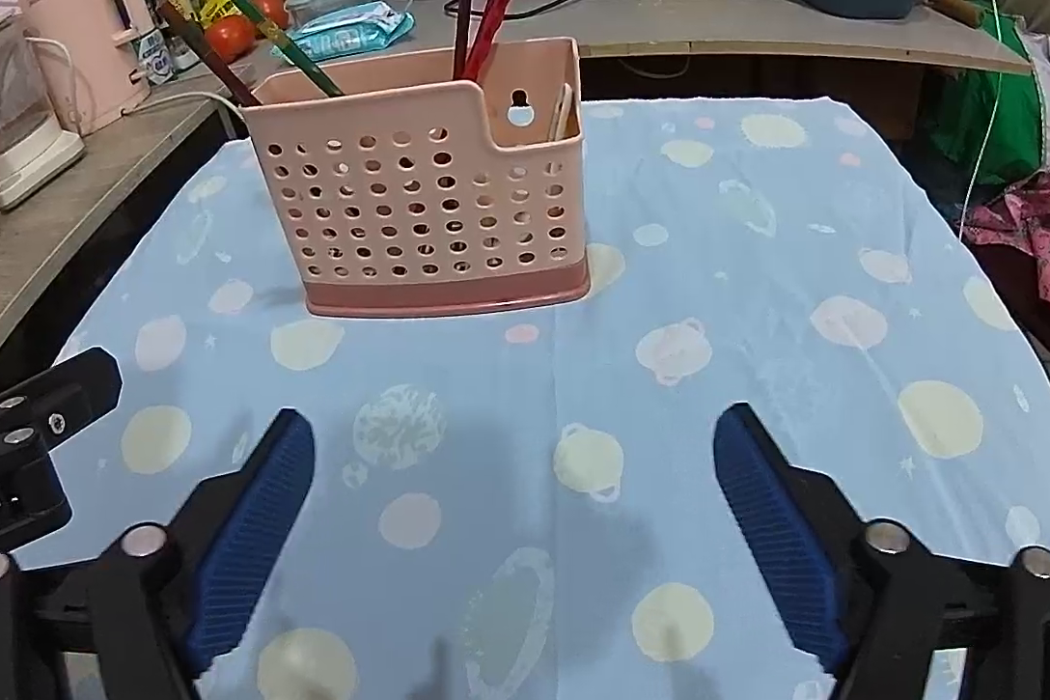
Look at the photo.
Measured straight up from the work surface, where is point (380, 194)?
8.3 centimetres
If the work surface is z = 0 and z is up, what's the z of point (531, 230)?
4.8 centimetres
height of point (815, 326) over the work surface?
0.0 centimetres
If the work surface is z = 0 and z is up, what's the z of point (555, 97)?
10.1 centimetres
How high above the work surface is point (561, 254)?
2.7 centimetres
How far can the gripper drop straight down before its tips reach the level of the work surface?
14.1 centimetres
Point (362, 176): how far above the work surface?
9.6 centimetres
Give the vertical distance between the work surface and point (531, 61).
12.6 centimetres
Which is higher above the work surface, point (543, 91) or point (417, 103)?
point (417, 103)
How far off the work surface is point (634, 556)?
0.0 centimetres
